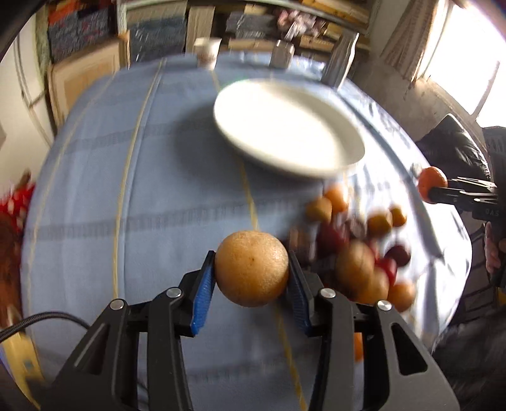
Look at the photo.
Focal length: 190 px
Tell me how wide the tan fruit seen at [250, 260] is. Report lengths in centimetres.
It's about 3.9 centimetres across.

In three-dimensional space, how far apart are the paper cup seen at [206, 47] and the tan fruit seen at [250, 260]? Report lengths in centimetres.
Estimated: 54.1 centimetres.

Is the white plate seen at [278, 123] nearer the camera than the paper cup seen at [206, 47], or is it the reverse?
The white plate is nearer the lens.

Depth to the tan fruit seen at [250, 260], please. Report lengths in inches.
Its depth is about 3.8 inches.

